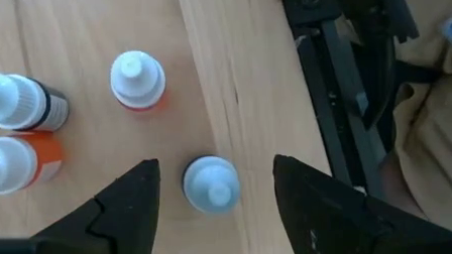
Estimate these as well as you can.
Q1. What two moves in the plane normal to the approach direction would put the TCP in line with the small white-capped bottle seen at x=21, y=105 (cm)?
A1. 5.9 left, 2.2 up

